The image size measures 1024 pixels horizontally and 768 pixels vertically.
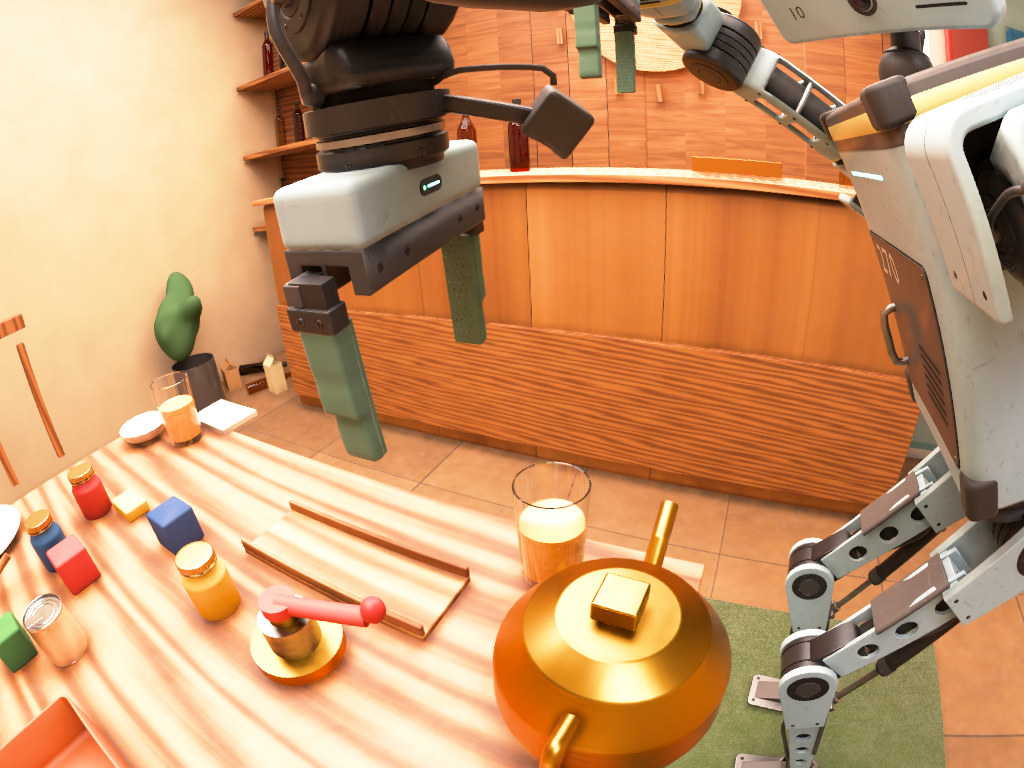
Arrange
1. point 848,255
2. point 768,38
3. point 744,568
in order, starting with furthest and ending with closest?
1. point 768,38
2. point 744,568
3. point 848,255

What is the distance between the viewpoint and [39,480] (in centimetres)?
181.9

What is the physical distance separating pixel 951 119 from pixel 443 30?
298 millimetres

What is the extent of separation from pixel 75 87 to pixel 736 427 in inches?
131.38

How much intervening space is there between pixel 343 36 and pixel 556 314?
5.120 ft

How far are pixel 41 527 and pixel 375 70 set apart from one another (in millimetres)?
676

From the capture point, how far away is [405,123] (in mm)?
194

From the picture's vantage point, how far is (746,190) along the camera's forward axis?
50.81 inches

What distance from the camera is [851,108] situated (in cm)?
38.5

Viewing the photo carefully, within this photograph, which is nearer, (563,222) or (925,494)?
(925,494)

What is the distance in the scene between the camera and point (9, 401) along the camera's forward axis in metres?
1.649

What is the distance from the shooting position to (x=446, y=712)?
358 millimetres

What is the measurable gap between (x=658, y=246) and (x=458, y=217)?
1.337m

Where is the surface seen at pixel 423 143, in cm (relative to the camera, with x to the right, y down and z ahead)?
(-3.8, -10.3, 20.4)

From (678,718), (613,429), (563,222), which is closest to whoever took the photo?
(678,718)

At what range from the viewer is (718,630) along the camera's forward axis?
0.298 metres

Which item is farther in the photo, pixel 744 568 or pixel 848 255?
pixel 744 568

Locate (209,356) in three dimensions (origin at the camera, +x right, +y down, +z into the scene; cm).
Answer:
(-172.0, -15.6, 259.4)

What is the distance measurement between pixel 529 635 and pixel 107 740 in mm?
396

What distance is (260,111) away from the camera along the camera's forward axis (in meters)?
2.751

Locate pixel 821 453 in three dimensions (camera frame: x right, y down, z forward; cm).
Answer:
(100.3, 22.5, 146.0)

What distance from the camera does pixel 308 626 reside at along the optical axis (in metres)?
0.388

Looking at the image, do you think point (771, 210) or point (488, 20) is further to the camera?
point (488, 20)
